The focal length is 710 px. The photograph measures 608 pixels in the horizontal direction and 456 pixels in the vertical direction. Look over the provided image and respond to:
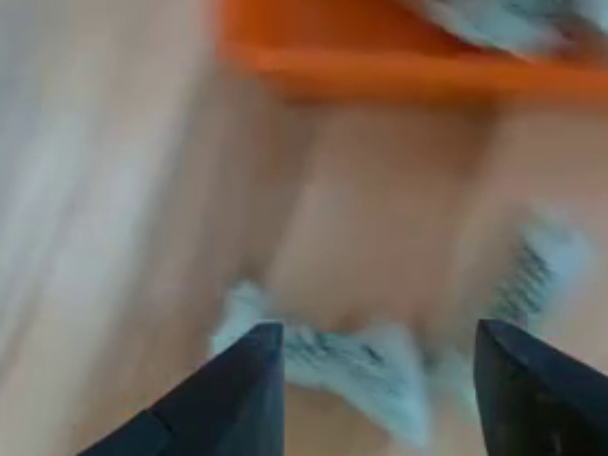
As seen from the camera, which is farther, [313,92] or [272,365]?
[313,92]

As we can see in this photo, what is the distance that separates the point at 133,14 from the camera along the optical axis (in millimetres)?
176

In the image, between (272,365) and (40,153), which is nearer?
(272,365)

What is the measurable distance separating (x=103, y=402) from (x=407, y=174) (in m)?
0.093

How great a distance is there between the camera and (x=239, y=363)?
0.088 metres

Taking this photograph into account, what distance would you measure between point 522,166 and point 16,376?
136 mm

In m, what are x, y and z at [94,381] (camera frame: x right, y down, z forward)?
(-0.049, 0.036, 0.167)

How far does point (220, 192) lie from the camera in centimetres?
17.5

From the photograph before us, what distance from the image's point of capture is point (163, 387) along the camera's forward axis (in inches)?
6.66

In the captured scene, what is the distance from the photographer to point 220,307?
0.564ft

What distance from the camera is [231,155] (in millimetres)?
176

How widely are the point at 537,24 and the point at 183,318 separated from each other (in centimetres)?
10.8

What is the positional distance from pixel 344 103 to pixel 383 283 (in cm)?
4.7

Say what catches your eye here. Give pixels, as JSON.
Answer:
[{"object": "bin", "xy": [578, 51]}]

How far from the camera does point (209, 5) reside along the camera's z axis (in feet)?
0.586

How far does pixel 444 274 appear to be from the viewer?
7.05 inches

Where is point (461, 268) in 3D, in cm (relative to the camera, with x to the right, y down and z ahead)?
(4.0, 1.0, 18.0)
